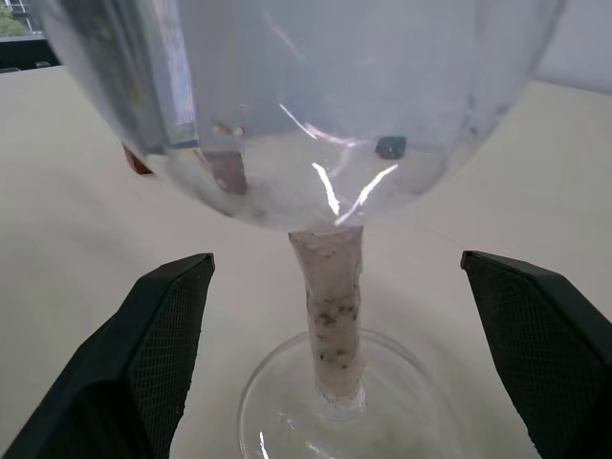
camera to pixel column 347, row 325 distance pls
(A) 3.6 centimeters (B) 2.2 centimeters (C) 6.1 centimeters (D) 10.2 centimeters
(D)

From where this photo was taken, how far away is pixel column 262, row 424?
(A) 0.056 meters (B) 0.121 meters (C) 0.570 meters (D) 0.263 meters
(B)

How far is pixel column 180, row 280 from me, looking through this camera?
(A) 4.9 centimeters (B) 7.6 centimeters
(B)

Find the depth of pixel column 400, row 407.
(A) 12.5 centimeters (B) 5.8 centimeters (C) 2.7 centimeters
(A)

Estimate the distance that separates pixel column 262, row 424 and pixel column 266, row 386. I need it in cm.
1.2 centimeters

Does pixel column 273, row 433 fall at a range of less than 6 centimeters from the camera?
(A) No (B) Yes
(A)

